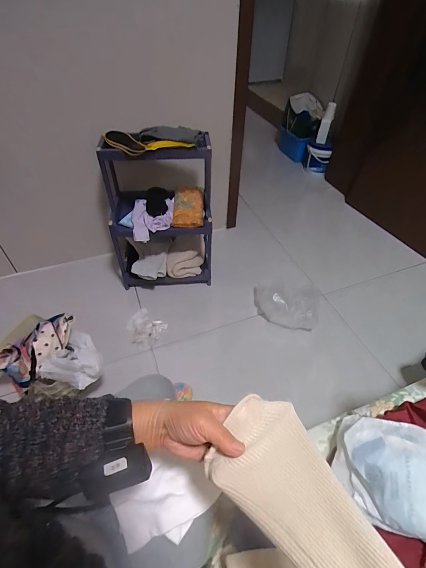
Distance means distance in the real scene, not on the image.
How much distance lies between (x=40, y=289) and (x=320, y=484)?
4.766 feet

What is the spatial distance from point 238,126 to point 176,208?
0.431m

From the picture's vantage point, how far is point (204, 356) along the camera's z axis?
50.28 inches

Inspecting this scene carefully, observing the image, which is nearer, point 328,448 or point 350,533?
point 350,533

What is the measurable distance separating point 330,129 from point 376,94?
1.288 feet

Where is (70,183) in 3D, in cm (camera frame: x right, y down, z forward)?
(-52.9, -37.5, 113.0)

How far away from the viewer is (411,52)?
3.862 ft

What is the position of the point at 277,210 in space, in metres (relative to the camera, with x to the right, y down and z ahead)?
(0.397, -0.450, 1.860)

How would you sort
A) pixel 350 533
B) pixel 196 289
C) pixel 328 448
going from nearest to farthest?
1. pixel 350 533
2. pixel 328 448
3. pixel 196 289

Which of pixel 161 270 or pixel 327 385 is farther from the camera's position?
pixel 161 270

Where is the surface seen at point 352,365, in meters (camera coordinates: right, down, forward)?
(0.489, 0.284, 1.064)

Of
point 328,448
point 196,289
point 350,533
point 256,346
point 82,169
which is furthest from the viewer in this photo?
point 196,289

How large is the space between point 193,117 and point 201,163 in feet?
0.492

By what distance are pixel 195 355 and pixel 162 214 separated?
58.8 centimetres

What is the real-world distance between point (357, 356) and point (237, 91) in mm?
1044

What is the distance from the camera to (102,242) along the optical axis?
55.19 inches

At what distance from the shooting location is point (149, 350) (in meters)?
1.137

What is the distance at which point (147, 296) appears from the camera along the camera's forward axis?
1379 mm

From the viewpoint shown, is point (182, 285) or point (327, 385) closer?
point (327, 385)

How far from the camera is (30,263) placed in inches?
53.96

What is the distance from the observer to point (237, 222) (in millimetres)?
1583

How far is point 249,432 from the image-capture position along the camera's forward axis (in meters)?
0.343

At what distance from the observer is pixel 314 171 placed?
1920 millimetres
